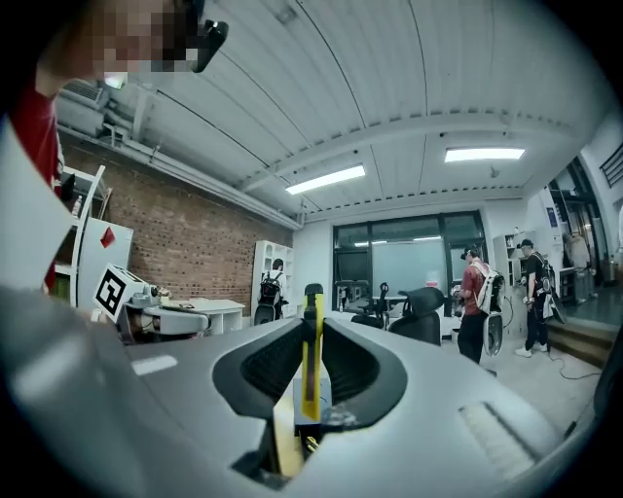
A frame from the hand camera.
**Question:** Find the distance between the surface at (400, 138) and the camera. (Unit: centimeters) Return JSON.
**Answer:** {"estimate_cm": 143}

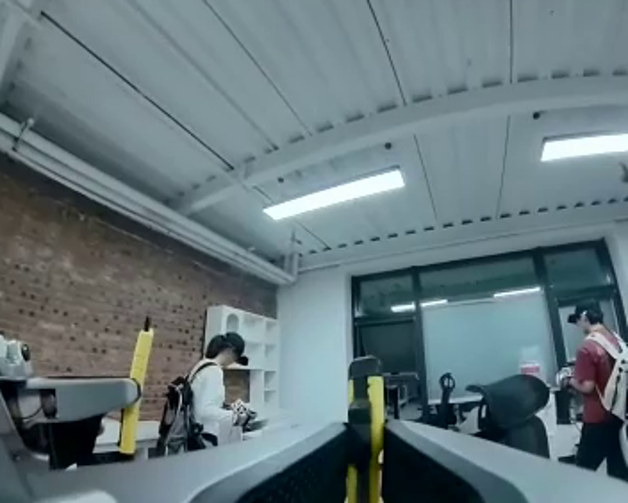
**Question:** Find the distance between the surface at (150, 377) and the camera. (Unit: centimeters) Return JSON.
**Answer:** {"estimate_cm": 221}

